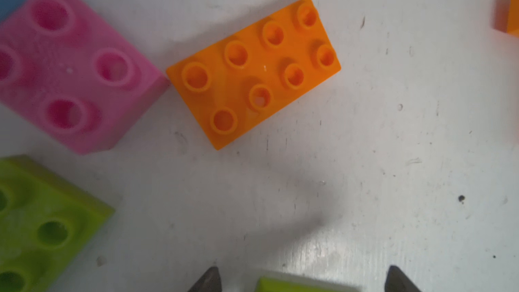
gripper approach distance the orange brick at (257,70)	3cm
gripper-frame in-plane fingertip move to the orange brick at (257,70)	Left: 1cm and up: 7cm
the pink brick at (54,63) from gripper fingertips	10cm
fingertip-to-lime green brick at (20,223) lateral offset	Left: 8cm
